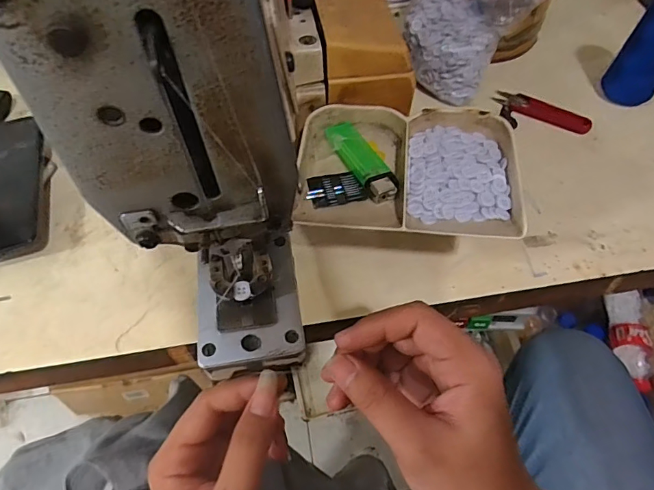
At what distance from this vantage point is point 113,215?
164 millimetres

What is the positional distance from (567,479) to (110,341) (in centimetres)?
44.5

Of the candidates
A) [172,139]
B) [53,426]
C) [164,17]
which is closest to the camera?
[164,17]

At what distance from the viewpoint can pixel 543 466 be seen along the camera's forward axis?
46.6 cm

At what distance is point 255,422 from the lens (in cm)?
25.5

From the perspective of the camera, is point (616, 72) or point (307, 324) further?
point (616, 72)

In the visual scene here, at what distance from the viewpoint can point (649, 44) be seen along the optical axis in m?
0.432

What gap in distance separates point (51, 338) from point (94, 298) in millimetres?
45

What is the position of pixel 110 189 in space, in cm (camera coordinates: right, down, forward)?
(-7.3, -1.9, 15.4)

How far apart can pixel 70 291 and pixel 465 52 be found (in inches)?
17.23

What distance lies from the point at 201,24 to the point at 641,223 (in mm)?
430

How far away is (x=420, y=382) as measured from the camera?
11.04 inches

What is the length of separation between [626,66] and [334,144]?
1.074 feet

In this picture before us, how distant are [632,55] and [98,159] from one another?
0.510 metres

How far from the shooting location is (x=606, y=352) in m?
0.552

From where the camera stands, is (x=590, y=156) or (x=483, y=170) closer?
(x=483, y=170)

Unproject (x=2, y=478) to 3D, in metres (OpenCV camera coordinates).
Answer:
(-0.293, 0.210, 0.411)

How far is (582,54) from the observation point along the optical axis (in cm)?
53.4

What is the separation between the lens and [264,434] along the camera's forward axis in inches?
9.93

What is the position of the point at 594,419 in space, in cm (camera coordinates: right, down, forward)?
(27.9, 18.2, 47.3)

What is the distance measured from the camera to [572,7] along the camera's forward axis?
592mm

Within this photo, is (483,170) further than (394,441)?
Yes

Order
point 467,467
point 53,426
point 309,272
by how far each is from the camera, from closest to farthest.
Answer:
point 467,467, point 309,272, point 53,426
